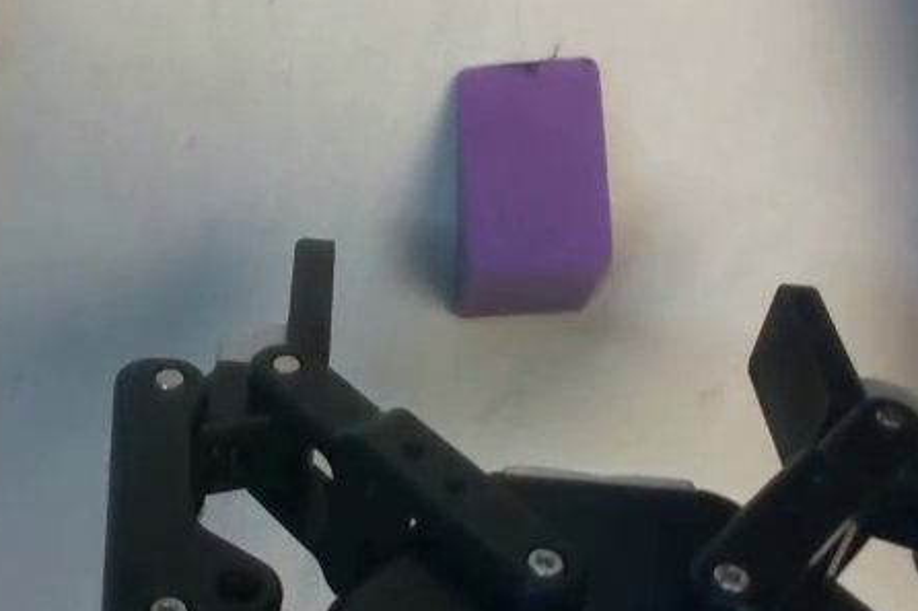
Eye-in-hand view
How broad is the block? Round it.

1in

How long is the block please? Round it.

2in

